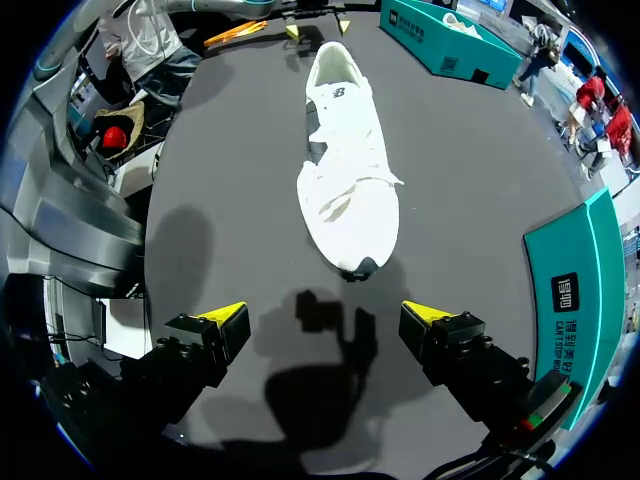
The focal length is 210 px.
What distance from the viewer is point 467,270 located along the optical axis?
0.226 meters

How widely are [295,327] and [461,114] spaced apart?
0.462 m

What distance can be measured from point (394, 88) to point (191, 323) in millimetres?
452

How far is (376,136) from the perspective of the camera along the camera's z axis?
19.9cm

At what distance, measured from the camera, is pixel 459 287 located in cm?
22.1

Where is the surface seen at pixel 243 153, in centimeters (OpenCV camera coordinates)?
(-12.6, -11.9, 29.7)

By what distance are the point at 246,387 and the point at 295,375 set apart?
0.070m

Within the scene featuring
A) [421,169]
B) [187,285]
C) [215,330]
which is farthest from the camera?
[421,169]

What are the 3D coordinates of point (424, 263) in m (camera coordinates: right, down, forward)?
(0.120, 0.040, 0.234)

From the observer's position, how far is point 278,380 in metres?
0.201

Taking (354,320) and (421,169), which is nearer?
(354,320)

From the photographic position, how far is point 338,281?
0.768ft

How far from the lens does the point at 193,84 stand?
0.396 meters

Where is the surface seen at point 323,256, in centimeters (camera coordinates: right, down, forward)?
(-0.1, 3.0, 24.4)

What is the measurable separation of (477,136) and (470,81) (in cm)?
24.1

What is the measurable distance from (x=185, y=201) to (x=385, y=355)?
1.153 ft

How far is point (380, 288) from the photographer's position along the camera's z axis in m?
0.229

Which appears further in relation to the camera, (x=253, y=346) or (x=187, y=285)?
(x=187, y=285)

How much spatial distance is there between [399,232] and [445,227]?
0.067 metres

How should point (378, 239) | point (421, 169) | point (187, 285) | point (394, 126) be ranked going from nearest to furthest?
point (378, 239), point (187, 285), point (421, 169), point (394, 126)

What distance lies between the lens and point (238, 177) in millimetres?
284

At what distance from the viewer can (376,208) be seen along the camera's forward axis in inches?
7.53

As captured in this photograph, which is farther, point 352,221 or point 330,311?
point 330,311
